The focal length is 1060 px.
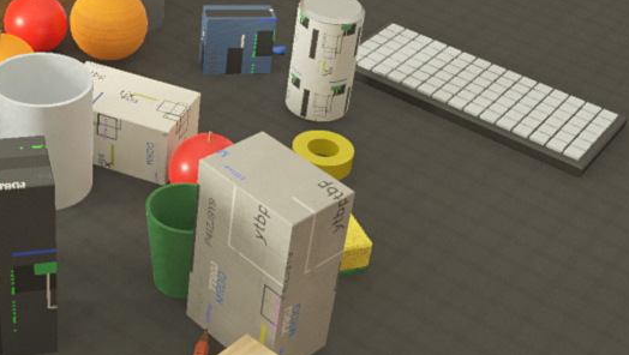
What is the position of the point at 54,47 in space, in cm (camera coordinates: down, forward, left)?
(-14.5, 116.6, 28.8)

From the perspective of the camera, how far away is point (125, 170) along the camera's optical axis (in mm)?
993

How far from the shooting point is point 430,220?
1001mm

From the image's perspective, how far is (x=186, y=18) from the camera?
1.258 metres

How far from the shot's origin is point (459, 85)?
117.7 centimetres

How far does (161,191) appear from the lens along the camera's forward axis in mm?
856

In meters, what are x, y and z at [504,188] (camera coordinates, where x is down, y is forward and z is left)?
(0.011, 1.058, -0.187)

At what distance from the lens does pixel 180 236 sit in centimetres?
81.9

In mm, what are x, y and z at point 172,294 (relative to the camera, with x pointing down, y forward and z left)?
(96, 866, 117)

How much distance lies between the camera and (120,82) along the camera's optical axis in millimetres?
1010

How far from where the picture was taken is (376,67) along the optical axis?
1186 mm

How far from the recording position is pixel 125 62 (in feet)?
3.801
